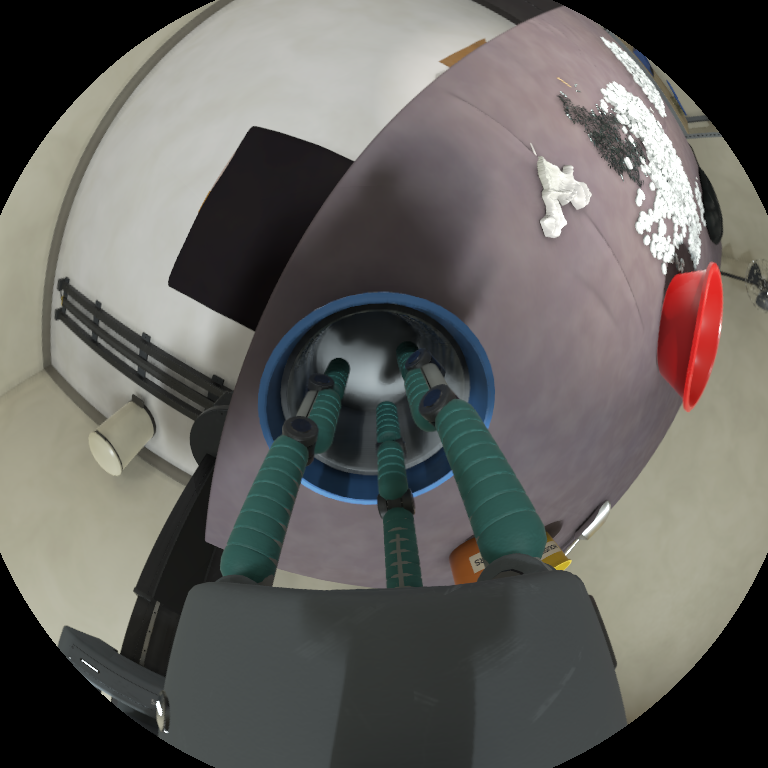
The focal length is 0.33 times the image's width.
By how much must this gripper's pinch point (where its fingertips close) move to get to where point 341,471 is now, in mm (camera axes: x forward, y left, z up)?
(1, 26, -60)

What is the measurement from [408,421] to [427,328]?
0.084 m

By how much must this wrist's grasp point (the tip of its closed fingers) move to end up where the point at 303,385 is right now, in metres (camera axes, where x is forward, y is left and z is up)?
(0.006, 0.053, 0.000)

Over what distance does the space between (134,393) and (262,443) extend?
1382mm

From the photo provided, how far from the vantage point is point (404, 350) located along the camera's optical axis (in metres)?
0.152

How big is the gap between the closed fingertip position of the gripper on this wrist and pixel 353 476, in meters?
0.066

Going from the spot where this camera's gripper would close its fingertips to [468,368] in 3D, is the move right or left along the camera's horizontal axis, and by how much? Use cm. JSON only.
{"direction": "right", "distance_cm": 5.5}

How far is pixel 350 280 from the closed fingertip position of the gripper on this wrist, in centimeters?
9.2

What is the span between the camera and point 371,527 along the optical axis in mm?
315

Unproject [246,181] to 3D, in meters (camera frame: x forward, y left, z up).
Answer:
(0.310, 0.253, 0.373)

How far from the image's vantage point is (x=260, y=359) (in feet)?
0.679

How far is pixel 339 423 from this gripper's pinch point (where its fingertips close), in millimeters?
57

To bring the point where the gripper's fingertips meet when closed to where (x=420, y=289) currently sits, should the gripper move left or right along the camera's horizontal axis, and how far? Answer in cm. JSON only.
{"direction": "right", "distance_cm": 3.5}

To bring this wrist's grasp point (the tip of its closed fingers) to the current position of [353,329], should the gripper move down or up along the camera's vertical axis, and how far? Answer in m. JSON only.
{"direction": "up", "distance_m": 0.046}

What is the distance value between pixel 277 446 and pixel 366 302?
0.069 metres

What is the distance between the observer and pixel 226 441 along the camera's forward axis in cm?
23.5

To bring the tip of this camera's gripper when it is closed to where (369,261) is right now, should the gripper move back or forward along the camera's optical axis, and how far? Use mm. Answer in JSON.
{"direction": "forward", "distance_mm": 21}

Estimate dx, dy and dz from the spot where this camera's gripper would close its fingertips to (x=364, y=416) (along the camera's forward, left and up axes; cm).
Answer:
(5.8, 1.3, -2.8)

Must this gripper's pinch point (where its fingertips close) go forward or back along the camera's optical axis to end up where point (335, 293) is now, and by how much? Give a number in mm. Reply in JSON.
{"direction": "forward", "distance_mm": 28}

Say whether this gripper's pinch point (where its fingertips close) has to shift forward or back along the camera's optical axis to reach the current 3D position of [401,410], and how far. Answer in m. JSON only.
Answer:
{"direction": "forward", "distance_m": 0.054}
